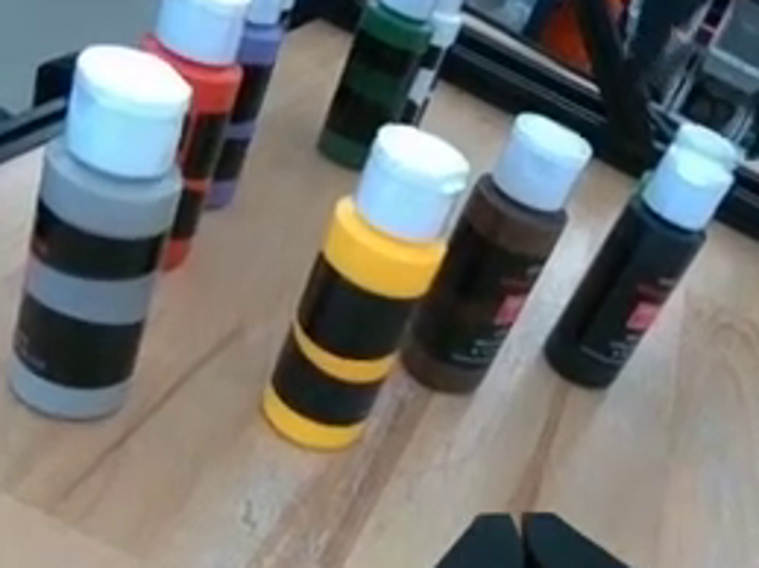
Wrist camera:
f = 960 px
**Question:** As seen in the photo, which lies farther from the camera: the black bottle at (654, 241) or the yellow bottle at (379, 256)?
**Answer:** The black bottle.

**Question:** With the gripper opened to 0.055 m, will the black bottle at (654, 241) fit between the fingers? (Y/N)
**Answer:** Y

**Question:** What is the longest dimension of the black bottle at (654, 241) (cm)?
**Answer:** About 9.8 cm.

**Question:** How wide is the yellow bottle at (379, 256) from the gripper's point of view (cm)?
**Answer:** Around 2.9 cm across.

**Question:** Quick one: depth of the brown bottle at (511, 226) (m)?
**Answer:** Close to 0.307 m.

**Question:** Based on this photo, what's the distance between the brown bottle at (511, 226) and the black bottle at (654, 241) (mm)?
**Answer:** Around 71 mm, point to point.

